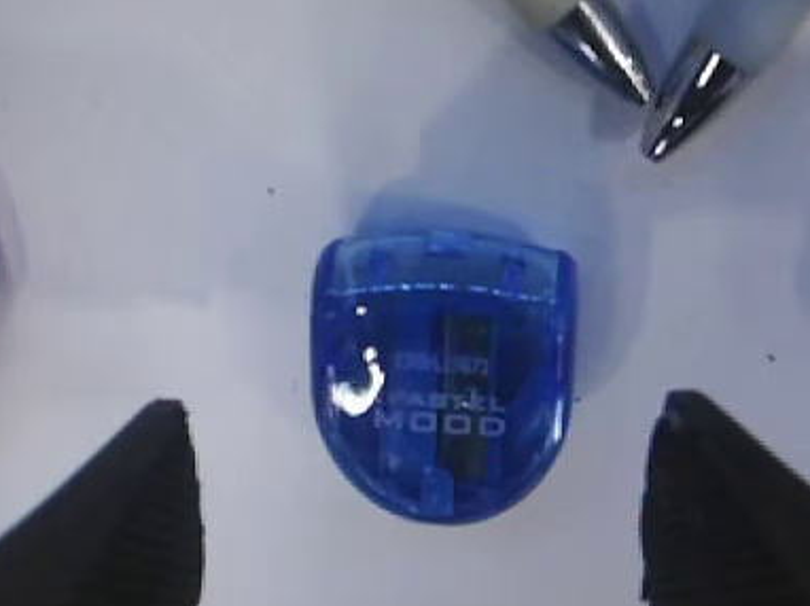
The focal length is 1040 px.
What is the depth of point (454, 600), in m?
0.175
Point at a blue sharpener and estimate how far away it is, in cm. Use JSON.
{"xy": [444, 373], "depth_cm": 13.9}
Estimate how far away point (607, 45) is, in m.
0.133
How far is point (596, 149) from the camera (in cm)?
14.6
